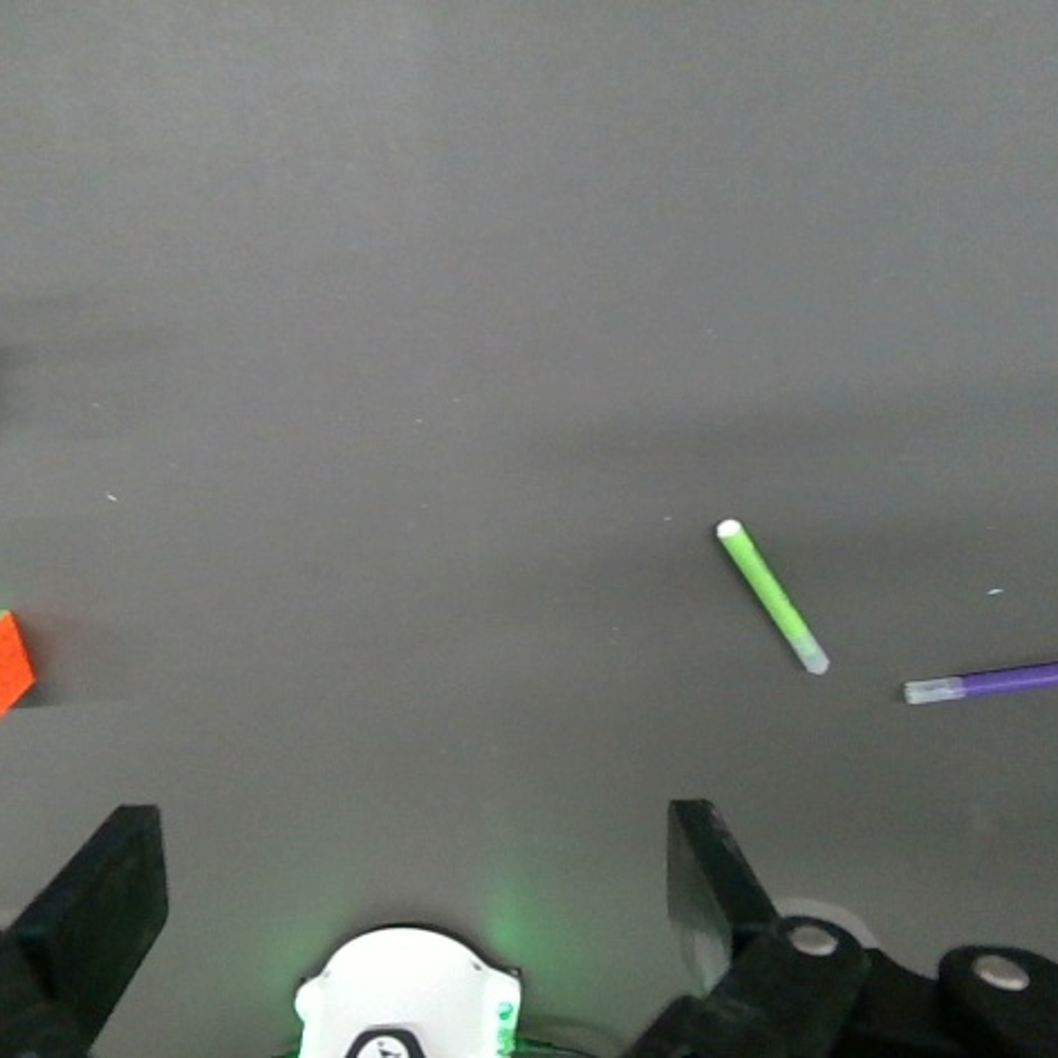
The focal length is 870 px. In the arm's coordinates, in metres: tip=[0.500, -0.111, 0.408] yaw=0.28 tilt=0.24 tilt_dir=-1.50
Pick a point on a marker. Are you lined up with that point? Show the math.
Marker: at (731, 532)
Spot straight below the gripper: (489, 418)
Offset right in the image ≈ 0.157 m
Offset up in the image ≈ -0.075 m
Image right, in the arm's axes = (cos(yaw), sin(yaw)) = (cos(0.28), sin(0.28)) = (0.961, 0.276)
Image up, in the arm's axes = (-sin(yaw), cos(yaw)) = (-0.276, 0.961)
Move = offset right * image right + offset up * image up = 0.157 * (0.961, 0.276) + (-0.075) * (-0.276, 0.961) = (0.172, -0.029) m
Target = tip + move = (0.500, -0.111) + (0.172, -0.029) = (0.672, -0.140) m
Length of the move = sqrt(0.172^2 + (-0.029)^2) = 0.174 m
Lined up (within 0.02 m)? 0.174 >= 0.02, so no
